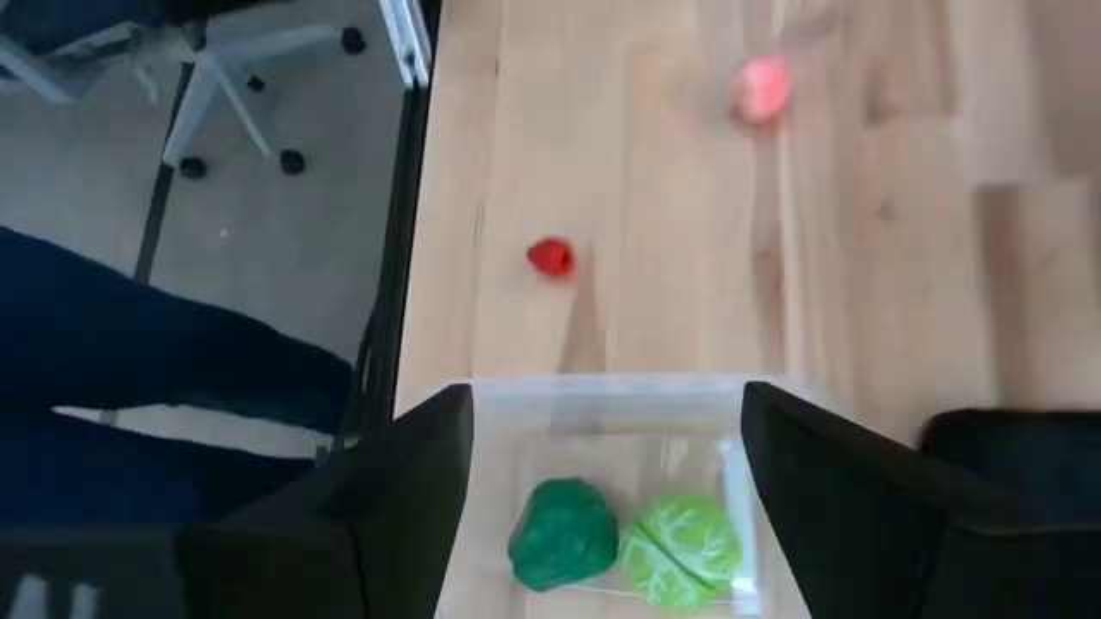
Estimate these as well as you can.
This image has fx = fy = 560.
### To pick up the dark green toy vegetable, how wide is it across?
5.1 cm

